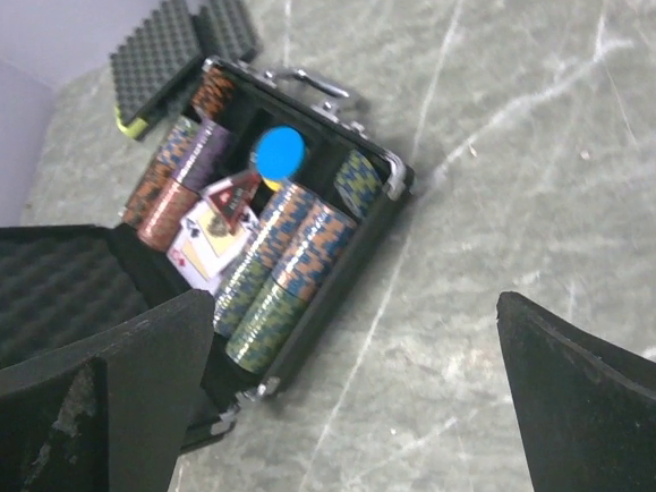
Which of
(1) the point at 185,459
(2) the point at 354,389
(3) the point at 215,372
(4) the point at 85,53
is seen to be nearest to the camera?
(2) the point at 354,389

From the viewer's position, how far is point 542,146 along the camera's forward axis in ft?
1.027

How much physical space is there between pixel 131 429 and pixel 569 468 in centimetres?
8.8

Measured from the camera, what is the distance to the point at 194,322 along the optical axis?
13.8cm

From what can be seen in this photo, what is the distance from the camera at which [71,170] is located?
0.757 m

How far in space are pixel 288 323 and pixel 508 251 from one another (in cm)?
16.4

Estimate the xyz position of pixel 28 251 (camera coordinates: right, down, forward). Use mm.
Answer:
(-284, 5, 493)

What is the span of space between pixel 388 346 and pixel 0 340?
0.942 feet

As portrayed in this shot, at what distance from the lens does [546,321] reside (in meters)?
0.109

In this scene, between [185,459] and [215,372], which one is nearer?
[215,372]

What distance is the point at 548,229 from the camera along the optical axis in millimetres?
297

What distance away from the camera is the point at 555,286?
0.286 meters

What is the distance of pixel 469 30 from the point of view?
374mm

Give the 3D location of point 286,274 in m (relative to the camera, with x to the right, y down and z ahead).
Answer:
(-0.030, 0.021, 0.361)

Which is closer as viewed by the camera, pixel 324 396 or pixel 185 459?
pixel 324 396

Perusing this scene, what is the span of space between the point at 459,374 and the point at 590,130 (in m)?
0.176

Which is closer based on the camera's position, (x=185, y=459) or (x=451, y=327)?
(x=451, y=327)

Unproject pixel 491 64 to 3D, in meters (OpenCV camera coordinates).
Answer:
(0.122, -0.135, 0.354)

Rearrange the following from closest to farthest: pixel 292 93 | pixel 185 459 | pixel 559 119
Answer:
1. pixel 559 119
2. pixel 185 459
3. pixel 292 93

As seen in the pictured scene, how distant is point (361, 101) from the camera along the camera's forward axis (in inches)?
16.79

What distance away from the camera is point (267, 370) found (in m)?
0.371

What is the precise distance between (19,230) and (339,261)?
0.343 m

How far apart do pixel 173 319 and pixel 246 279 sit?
0.268m
